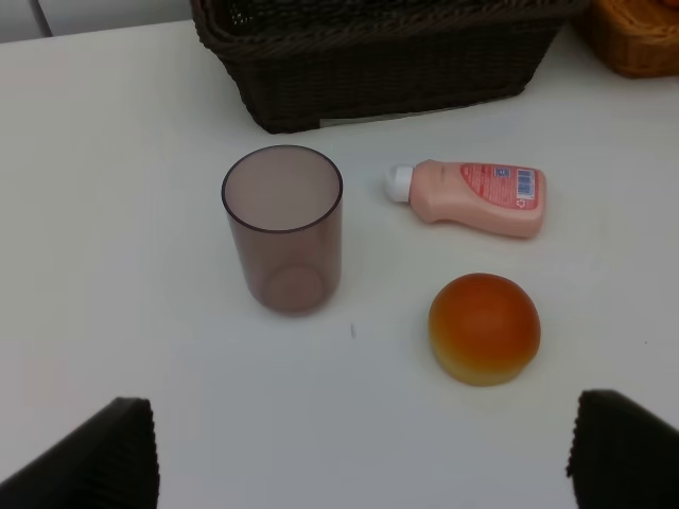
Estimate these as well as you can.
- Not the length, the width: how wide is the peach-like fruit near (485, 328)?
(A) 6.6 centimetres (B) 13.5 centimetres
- (A)
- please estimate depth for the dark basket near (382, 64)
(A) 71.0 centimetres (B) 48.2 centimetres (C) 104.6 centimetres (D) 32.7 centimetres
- (B)
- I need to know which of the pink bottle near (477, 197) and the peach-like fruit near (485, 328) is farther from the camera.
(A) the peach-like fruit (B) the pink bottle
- (B)
